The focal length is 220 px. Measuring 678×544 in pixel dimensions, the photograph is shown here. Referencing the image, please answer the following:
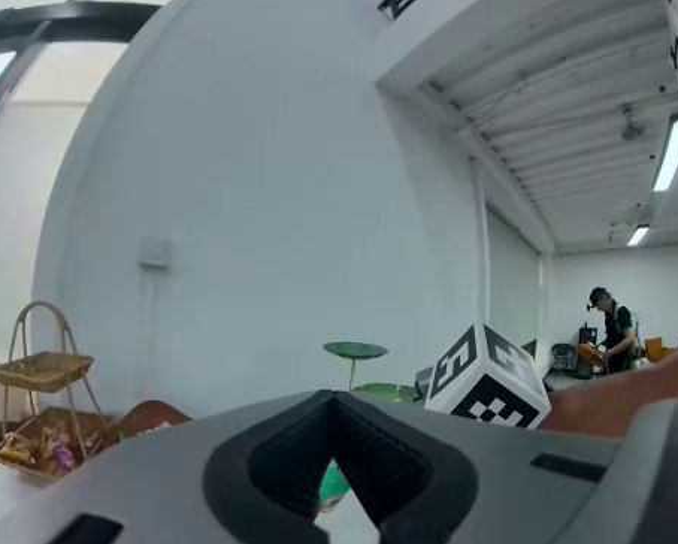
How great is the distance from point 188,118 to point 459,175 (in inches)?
68.79

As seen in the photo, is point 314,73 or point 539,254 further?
point 539,254

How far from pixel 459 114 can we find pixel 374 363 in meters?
1.917

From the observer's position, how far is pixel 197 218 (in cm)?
61.4

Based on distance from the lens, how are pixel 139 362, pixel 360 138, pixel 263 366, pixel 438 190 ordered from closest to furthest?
pixel 139 362
pixel 263 366
pixel 360 138
pixel 438 190

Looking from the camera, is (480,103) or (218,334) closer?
(218,334)

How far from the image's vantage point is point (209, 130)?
638mm

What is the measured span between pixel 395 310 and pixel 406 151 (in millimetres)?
904

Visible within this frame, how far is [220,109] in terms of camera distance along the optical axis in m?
0.656

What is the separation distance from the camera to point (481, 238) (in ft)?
5.465

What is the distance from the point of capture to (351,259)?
3.011 feet

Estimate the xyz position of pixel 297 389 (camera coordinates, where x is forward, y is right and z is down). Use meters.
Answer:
(0.739, -0.145, 0.420)

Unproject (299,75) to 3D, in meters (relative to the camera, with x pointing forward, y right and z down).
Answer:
(0.844, -0.174, -0.907)

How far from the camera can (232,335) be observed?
2.109ft

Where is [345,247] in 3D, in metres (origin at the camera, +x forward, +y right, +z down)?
(0.906, 0.027, -0.100)

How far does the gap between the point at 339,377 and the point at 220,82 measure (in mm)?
1242

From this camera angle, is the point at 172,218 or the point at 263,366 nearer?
the point at 172,218

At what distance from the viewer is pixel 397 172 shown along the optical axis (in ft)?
3.724

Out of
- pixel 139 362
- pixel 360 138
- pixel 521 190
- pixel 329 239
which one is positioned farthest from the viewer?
pixel 521 190

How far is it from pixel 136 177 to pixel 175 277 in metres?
0.338

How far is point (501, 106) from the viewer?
137.6 cm

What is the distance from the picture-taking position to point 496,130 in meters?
1.635

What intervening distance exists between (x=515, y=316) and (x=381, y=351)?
302.0 cm
